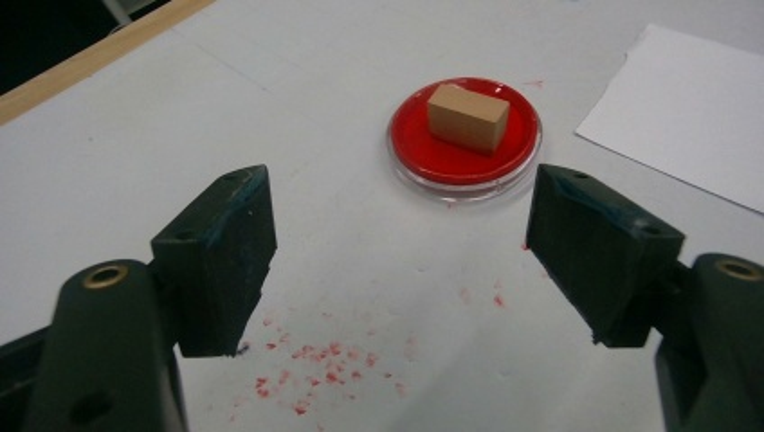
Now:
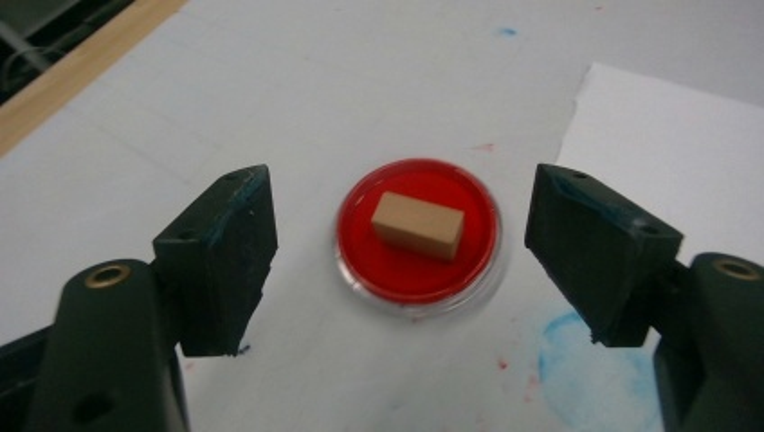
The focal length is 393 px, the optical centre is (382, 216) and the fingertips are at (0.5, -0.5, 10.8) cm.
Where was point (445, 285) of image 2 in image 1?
[483, 171]
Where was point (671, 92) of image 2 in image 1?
[722, 53]
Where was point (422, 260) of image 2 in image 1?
[464, 151]
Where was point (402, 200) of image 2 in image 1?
[455, 90]
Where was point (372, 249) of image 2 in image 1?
[421, 139]
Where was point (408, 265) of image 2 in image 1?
[451, 154]
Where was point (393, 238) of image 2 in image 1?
[442, 127]
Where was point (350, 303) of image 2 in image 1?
[394, 185]
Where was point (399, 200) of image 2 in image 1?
[452, 90]
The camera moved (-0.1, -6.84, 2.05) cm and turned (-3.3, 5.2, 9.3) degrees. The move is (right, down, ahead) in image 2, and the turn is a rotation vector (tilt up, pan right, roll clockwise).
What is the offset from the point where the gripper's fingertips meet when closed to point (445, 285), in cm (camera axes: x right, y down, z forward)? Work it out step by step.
Match in image 1: (483, 171)
Lens distortion: small
Corrected for the turn = (483, 171) rotated by (3.3, -5.2, -9.3) degrees = (436, 136)
Shift in y = 136 - 285 = -149 px
Pixels from centre = 136 - 216 = -80 px
Depth = (focal length × move down - pixels from centre × move ahead) / shift = (393 × (-6.84) - (-80) × 2.05) / (-149) = (-2688.12 - (-164)) / (-149) = -2524.12 / (-149) = 16.9 cm
Right of the camera = (x - centre x) × depth / focal length = (445 - 382) × 16.9 / 393 = 2.7 cm
Down from the camera = (y - centre y) × depth / focal length = (285 - 216) × 16.9 / 393 = 3.0 cm
From the fingertips = (right, down, depth) - fingertips = (2.7, 3.0, 16.9) - (0.5, -0.5, 10.8) = (2.2, 3.5, 6.1) cm
Between the fingers? no
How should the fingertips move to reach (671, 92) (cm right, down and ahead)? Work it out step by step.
Match in image 1: (722, 53)
Lens distortion: small
Corrected for the turn = (722, 53) rotated by (3.3, -5.2, -9.3) degrees = (642, -11)
Shift in y = -11 - 92 = -103 px
Pixels from centre = -11 - 216 = -227 px
Depth = (focal length × move down - pixels from centre × move ahead) / shift = (393 × (-6.84) - (-227) × 2.05) / (-103) = (-2688.12 - (-465.35)) / (-103) = -2222.77 / (-103) = 21.6 cm
Right of the camera ≈ 16.1 cm
Down from the camera ≈ -6.9 cm
From the fingertips = (right, down, depth) - fingertips = (16.1, -6.9, 21.6) - (0.5, -0.5, 10.8) = (15.6, -6.4, 10.8) cm
Between the fingers? no
